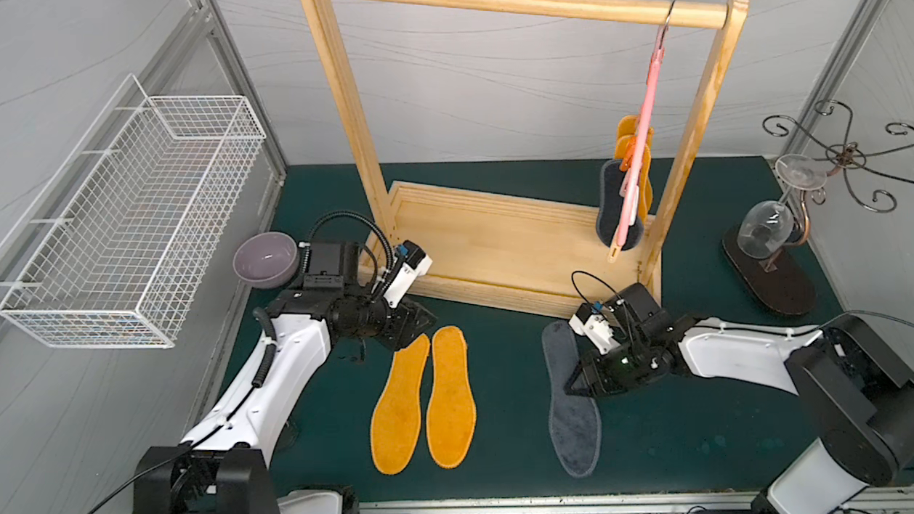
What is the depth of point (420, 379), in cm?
90.7
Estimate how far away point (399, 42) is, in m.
1.036
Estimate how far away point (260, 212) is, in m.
1.192
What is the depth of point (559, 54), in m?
1.068
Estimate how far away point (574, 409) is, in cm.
86.4
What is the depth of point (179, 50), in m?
0.855
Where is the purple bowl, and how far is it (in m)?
(264, 260), 1.025 m
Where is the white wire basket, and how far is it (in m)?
(157, 218), 0.726 m
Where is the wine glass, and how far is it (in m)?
(765, 231), 0.870 m
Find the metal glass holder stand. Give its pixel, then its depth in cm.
(784, 282), 102.6 cm
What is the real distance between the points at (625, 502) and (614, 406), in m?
0.141
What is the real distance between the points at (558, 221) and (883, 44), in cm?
68.3
